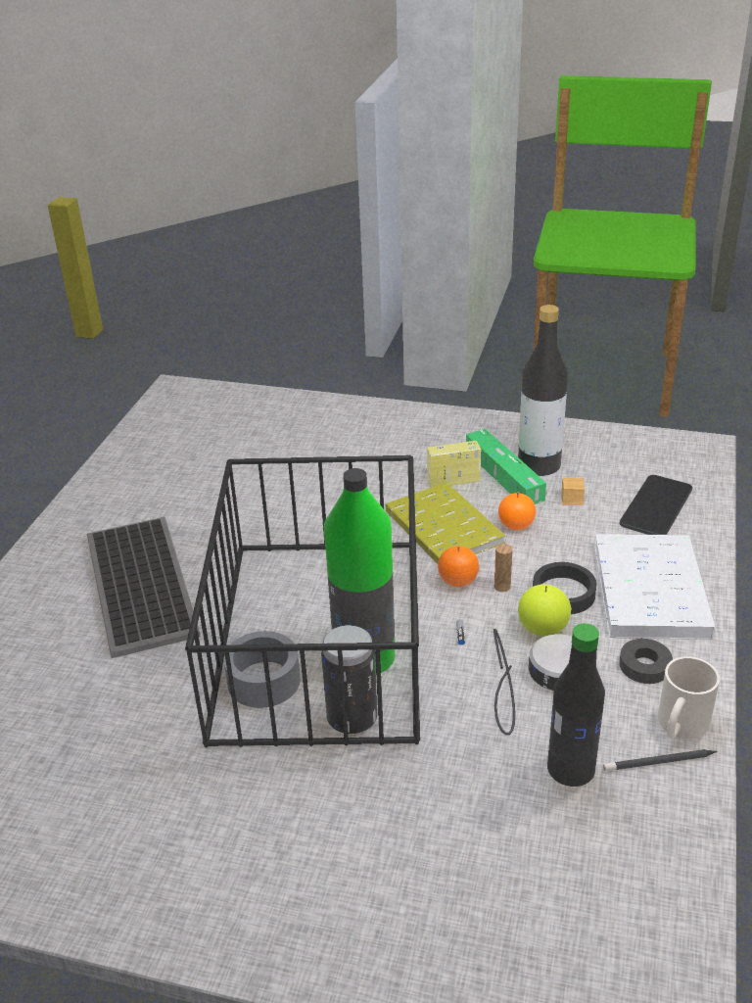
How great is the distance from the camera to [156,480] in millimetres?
1924

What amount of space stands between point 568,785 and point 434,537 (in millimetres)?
513

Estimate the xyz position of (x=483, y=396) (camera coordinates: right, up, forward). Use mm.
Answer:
(329, 323, 3323)

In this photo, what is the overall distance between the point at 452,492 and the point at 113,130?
9.920 feet

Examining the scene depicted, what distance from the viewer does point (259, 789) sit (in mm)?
1356

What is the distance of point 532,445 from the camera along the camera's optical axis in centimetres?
186.5

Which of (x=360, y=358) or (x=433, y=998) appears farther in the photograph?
(x=360, y=358)

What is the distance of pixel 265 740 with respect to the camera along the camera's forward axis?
1.409 meters

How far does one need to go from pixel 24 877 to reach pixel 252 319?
2.758 meters

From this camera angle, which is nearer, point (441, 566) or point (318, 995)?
point (318, 995)

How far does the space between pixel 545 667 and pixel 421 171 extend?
1891mm

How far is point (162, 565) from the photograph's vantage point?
1.705 m

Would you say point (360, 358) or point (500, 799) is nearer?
point (500, 799)

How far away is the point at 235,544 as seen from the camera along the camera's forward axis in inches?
66.23

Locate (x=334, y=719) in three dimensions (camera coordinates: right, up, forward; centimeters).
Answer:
(-5.4, -28.4, 141.4)

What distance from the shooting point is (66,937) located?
1198 millimetres

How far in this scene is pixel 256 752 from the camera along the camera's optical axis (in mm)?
1406
